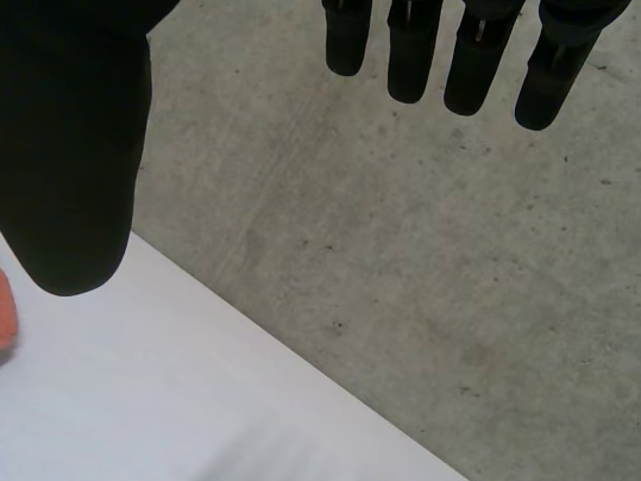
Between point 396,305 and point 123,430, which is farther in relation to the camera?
point 396,305

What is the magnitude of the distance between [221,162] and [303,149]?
0.137 metres

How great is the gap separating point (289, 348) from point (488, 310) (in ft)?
0.990

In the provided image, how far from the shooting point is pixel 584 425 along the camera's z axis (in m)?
0.617

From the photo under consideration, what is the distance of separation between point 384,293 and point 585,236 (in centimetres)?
27.9

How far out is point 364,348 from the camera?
0.697 metres

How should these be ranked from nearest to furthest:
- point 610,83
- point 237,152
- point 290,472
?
point 290,472, point 610,83, point 237,152

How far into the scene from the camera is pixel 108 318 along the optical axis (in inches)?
20.75

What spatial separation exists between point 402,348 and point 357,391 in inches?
3.82

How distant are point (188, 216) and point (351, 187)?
0.274m

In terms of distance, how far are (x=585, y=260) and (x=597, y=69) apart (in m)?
0.245

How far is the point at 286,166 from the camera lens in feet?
2.357

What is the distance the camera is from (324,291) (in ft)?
2.330

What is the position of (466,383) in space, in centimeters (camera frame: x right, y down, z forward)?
(20.8, 20.4, 65.8)

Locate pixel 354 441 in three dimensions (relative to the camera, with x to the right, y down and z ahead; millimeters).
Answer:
(43, 252, 581)

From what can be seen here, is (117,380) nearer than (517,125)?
Yes

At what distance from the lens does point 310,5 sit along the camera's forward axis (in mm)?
696

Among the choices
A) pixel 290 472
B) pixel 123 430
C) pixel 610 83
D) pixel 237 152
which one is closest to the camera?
pixel 123 430

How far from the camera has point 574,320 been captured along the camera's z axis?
615 mm

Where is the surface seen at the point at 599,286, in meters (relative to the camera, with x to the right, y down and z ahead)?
(0.367, 0.060, 0.605)

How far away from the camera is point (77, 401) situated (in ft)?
1.286

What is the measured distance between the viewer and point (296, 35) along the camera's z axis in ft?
2.311

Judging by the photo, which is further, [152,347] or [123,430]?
[152,347]
